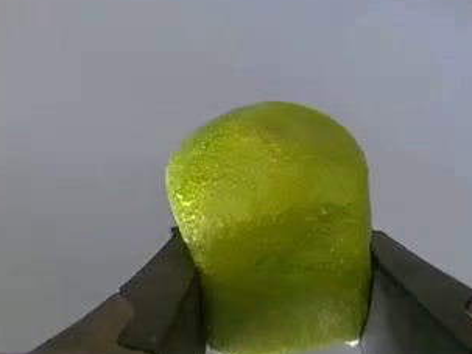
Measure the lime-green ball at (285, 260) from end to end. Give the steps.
Real size ≈ 4.6 cm
Edge pixels: (250, 105), (305, 350)
Size in pixels = √((305 − 250)² + (350 − 105)²) = 251 px
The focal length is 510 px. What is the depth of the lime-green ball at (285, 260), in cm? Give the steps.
Distance from the camera = focal length × real size / size in pixels = 510 × 4.6 / 251 = 9.3 cm
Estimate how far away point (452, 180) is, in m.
0.246
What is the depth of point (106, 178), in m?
0.235
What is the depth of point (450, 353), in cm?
6.3
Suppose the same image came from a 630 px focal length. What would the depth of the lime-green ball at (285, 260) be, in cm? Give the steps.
Distance from the camera = focal length × real size / size in pixels = 630 × 4.6 / 251 = 11.5 cm
